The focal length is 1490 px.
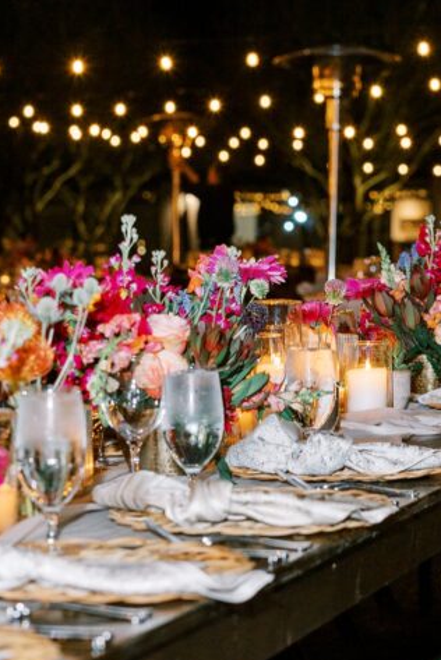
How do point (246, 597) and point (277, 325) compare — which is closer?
point (246, 597)

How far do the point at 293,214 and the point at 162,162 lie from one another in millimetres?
2772

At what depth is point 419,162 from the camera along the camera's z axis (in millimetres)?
27112

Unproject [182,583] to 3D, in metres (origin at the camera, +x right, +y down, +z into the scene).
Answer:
(-0.04, 0.28, 1.65)

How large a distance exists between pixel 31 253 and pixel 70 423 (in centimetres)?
1188

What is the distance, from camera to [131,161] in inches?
1139

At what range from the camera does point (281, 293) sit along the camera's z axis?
1300 cm

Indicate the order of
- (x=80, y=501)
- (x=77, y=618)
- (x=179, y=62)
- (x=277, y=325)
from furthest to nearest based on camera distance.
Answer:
(x=179, y=62), (x=277, y=325), (x=80, y=501), (x=77, y=618)

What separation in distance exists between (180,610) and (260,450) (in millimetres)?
896

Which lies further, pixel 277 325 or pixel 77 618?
pixel 277 325

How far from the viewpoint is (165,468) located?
102 inches

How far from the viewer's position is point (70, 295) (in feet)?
7.59

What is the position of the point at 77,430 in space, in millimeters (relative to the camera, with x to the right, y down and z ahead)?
(-178, 126, 1870)

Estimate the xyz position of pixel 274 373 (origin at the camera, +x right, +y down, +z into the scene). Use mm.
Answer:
(111, 90, 3074)

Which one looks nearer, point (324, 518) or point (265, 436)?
point (324, 518)

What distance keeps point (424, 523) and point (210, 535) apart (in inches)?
18.6

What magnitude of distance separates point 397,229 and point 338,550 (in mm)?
37598

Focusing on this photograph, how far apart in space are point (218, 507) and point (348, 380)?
1.38 m

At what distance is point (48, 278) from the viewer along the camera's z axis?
2296 mm

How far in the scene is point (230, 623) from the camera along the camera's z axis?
5.56 ft

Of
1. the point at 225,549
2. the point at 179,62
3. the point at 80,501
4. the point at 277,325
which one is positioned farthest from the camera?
the point at 179,62

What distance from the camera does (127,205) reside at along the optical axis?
32.7 metres

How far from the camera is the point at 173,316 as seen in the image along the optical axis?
2.56 metres
